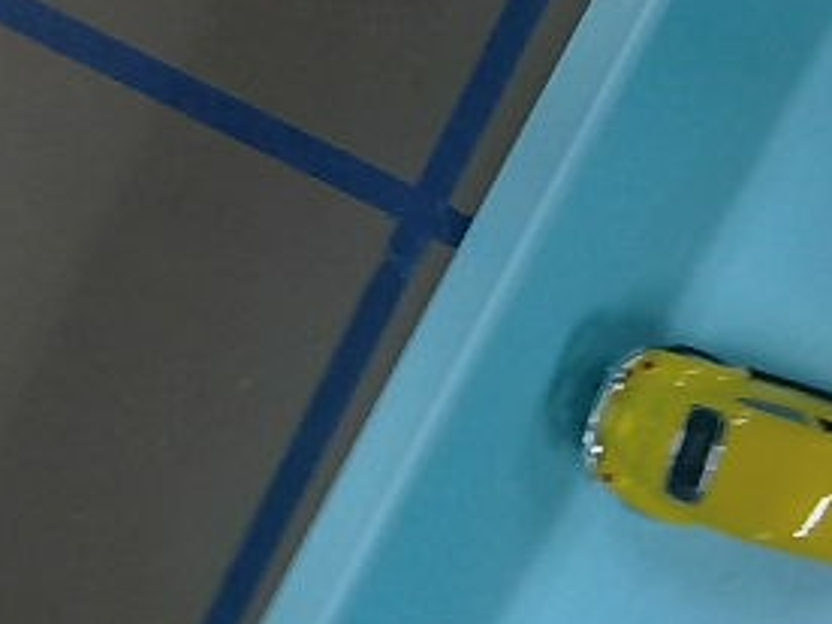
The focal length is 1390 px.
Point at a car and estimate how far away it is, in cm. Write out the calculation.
Position in the image: (773, 462)
Edge pixels: (757, 543), (806, 385)
Apparent span = √((806 − 757)² + (543 − 385)²) = 165 px
Physical span ≈ 4.5 cm
Depth = focal length × physical span / apparent span = 1390 × 4.5 / 165 = 37.9 cm
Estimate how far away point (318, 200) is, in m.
0.387
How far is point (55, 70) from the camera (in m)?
0.376
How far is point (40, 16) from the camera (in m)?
0.374
